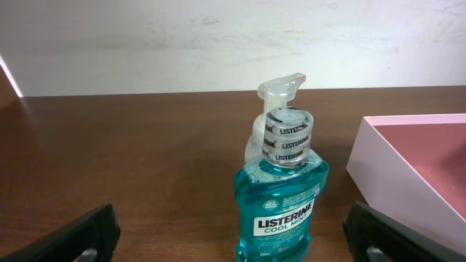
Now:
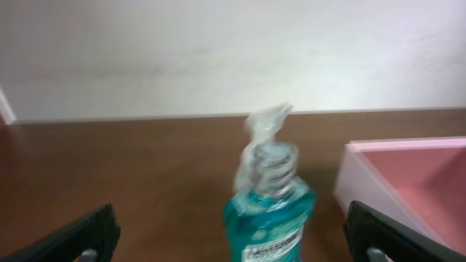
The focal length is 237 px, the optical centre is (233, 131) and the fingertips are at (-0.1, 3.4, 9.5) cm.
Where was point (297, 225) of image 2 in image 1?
[308, 199]
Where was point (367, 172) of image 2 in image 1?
[385, 146]
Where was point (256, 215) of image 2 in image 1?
[269, 183]
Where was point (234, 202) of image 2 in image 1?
[246, 171]
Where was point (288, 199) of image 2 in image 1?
[302, 169]
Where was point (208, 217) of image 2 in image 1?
[215, 190]
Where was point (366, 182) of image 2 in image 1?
[383, 156]
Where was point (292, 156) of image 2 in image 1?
[306, 124]
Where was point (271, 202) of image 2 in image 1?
[284, 172]
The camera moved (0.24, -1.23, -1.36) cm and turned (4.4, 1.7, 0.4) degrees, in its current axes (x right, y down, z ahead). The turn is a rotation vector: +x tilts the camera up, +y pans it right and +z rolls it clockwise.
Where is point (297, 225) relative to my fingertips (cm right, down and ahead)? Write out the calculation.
In image 1: (308, 199)
Lens distortion: small
Without the rotation = (308, 199) rotated by (-4.4, -1.7, -0.4) degrees = (303, 218)
Shift in y = 218 − 225 = -7 px, too small to triangulate
Depth by eye ≈ 18.9 cm
Right of the camera = (x − centre x) × depth ÷ focal length = (297 − 233) × 18.9 ÷ 237 = 5.1 cm
Down from the camera = (y − centre y) × depth ÷ focal length = (225 − 131) × 18.9 ÷ 237 = 7.5 cm
From the fingertips = (right, down, depth) − fingertips = (5.1, 7.5, 18.9) − (-0.1, 3.4, 9.5) = (5.2, 4.1, 9.4) cm
Would the fingertips close on that exact spot? no
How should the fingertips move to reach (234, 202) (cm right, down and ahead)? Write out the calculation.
In image 1: (246, 171)
Lens distortion: small
Without the rotation = (246, 171) rotated by (-4.4, -1.7, -0.4) degrees = (239, 190)
Shift in y = 190 − 202 = -12 px
Pixels from centre = 190 − 131 = 59 px
Depth = (focal length × move down − pixels from centre × move ahead) ÷ shift = (237 × (-1.23) − 59 × (-1.36)) ÷ (-12) = (-291.51 − (-80.24)) ÷ (-12) = -211.27 ÷ (-12) = 17.6 cm
Right of the camera = (x − centre x) × depth ÷ focal length = (234 − 233) × 17.6 ÷ 237 = 0.1 cm
Down from the camera = (y − centre y) × depth ÷ focal length = (202 − 131) × 17.6 ÷ 237 = 5.3 cm
From the fingertips = (right, down, depth) − fingertips = (0.1, 5.3, 17.6) − (-0.1, 3.4, 9.5) = (0.2, 1.9, 8.1) cm
Would the fingertips close on that exact spot? no
